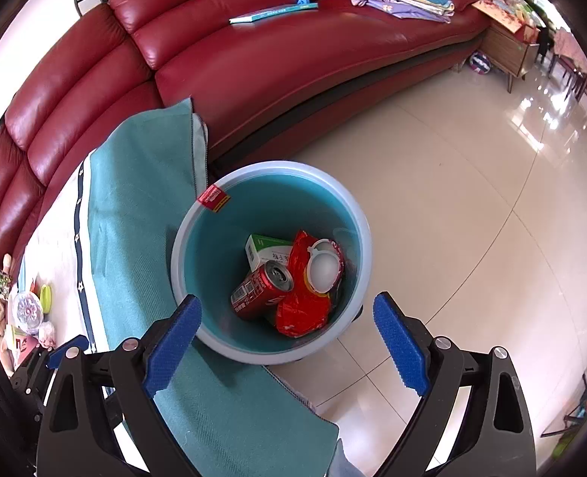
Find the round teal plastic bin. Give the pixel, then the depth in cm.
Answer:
(351, 202), 23.7 cm

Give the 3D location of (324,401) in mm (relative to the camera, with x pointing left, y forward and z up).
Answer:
(-89, 522, -453)

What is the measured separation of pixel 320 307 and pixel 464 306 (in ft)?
1.739

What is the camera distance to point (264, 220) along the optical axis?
0.378 m

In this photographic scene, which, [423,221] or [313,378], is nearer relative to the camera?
[313,378]

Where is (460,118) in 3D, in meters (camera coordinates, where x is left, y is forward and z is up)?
(-0.760, 0.737, 0.537)

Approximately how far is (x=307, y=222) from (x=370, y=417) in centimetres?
57.5

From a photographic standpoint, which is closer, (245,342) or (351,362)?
(245,342)

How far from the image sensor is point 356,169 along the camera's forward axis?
73.3 cm

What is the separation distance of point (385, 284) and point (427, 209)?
280 mm

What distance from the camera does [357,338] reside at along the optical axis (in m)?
0.570

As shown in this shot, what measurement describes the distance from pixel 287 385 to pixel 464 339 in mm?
548

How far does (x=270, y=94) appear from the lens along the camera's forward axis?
423 mm

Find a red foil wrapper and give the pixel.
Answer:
(302, 312)

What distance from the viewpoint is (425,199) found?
657mm

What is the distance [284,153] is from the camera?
625 millimetres

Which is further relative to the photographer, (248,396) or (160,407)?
(248,396)

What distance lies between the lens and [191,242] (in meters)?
0.278

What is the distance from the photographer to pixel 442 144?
27.93 inches

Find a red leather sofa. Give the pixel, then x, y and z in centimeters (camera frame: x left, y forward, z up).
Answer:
(291, 66), at (0.2, 41.2, 38.0)
